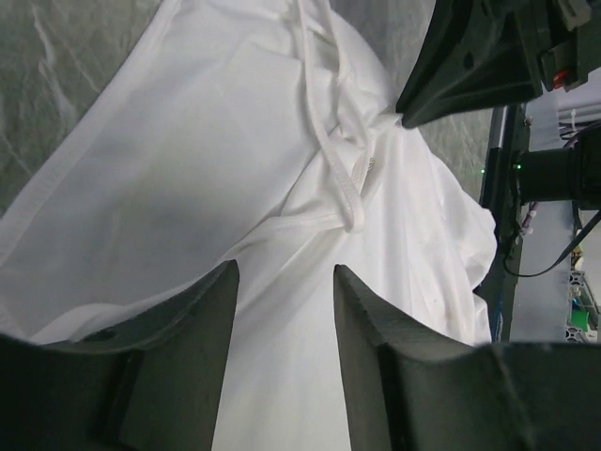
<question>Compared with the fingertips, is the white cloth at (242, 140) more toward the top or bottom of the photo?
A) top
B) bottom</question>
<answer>A</answer>
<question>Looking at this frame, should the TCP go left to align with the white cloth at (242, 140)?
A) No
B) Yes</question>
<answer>B</answer>
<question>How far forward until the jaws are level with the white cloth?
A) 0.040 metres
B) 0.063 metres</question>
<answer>B</answer>
